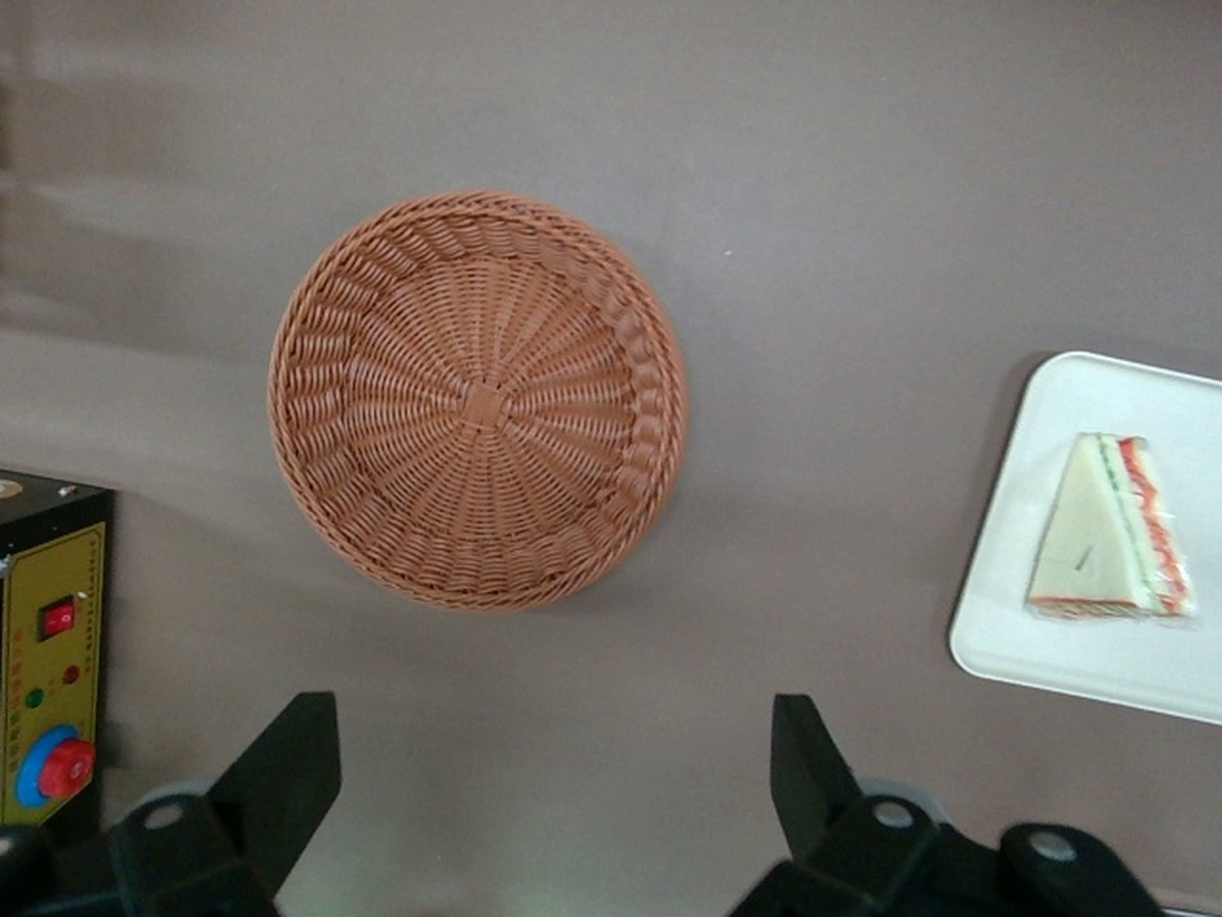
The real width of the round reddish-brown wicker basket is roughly 0.288 m.
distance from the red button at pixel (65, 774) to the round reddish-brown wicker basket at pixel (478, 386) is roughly 0.432 m
